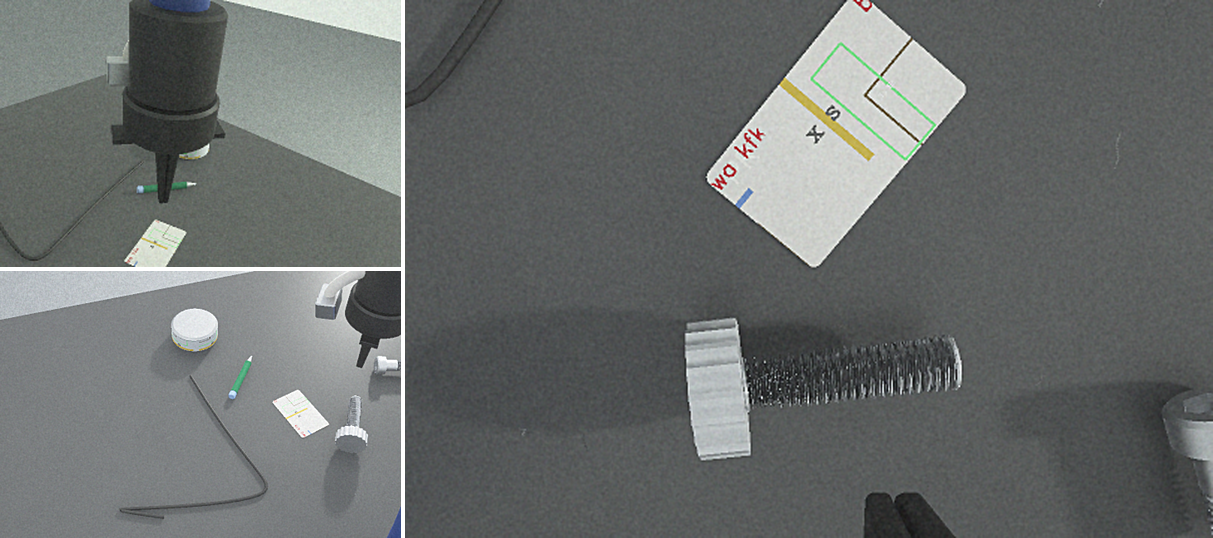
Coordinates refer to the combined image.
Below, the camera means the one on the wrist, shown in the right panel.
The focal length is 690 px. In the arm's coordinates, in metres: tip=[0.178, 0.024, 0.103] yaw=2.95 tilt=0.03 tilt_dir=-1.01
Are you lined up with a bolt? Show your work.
Bolt: at (798, 378)
Spot straight below the gripper: (804, 314)
Gap right in the image ≈ -0.004 m
Gap up in the image ≈ -0.015 m
Image right, in the arm's axes = (cos(yaw), sin(yaw)) = (cos(2.95), sin(2.95)) = (-0.982, 0.190)
Image up, in the arm's axes = (-sin(yaw), cos(yaw)) = (-0.190, -0.982)
Move = gap right * image right + gap up * image up = -0.004 * (-0.982, 0.190) + (-0.015) * (-0.190, -0.982) = (0.007, 0.014) m
Goal = tip + move = (0.178, 0.024) + (0.007, 0.014) = (0.185, 0.038) m
Distance to move = sqrt(0.007^2 + 0.014^2) = 0.016 m
Lined up (within 0.02 m)? 0.016 < 0.02, so yes
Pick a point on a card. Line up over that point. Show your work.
Card: at (837, 130)
Spot straight below the gripper: (804, 314)
Gap right in the image ≈ 0.010 m
Gap up in the image ≈ 0.069 m
Image right, in the arm's axes = (cos(yaw), sin(yaw)) = (cos(2.95), sin(2.95)) = (-0.982, 0.190)
Image up, in the arm's axes = (-sin(yaw), cos(yaw)) = (-0.190, -0.982)
Move = gap right * image right + gap up * image up = 0.010 * (-0.982, 0.190) + 0.069 * (-0.190, -0.982) = (-0.023, -0.066) m
Goal = tip + move = (0.178, 0.024) + (-0.023, -0.066) = (0.155, -0.042) m
Distance to move = sqrt((-0.023)^2 + (-0.066)^2) = 0.070 m
Lined up to begin with (within 0.02 m)? 0.070 >= 0.02, so no
